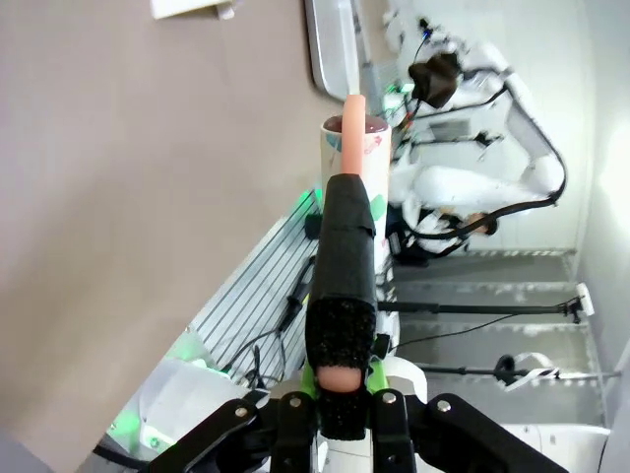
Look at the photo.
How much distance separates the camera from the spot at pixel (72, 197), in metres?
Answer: Somewhere near 0.253 metres.
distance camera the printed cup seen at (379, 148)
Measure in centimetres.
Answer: 18.0 centimetres.
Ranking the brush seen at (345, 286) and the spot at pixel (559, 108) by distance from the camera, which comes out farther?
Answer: The spot at pixel (559, 108) is farther.
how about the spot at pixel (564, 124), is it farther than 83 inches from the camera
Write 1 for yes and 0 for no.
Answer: 1
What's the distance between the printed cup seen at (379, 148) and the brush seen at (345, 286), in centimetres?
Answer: Estimated: 10.8 centimetres.
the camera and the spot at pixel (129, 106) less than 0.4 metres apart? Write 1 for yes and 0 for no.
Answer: 1
